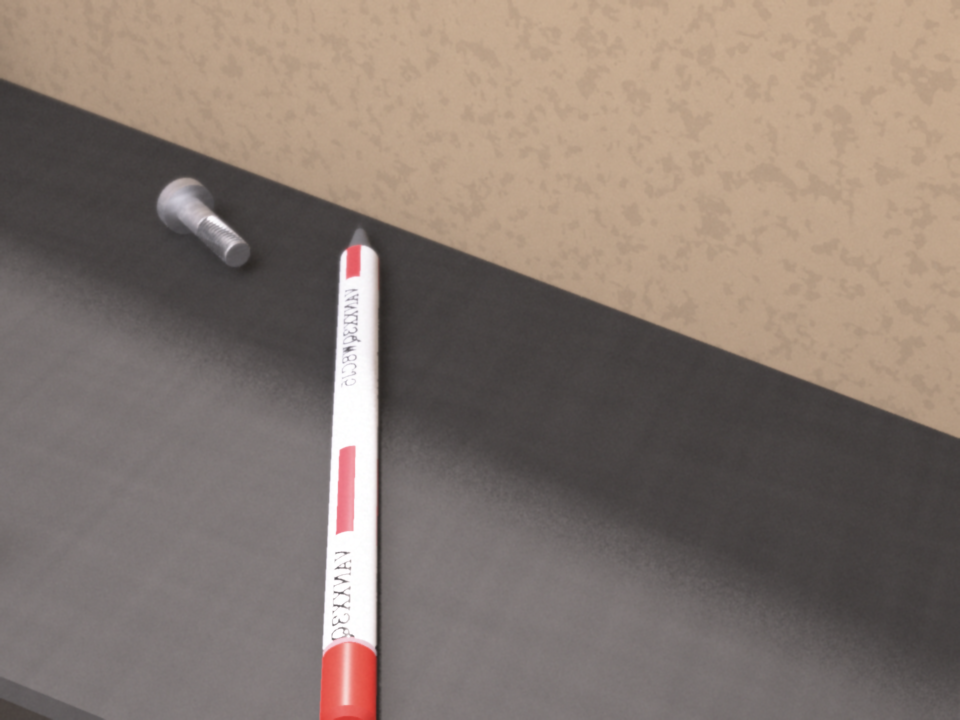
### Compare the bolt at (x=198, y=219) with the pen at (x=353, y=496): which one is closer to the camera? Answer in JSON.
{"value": "pen"}

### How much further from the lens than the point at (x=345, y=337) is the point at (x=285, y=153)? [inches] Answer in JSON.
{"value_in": 1.9}

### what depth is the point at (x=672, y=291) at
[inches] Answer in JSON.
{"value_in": 9.6}

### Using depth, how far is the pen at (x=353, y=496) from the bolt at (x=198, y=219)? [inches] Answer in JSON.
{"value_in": 3.5}

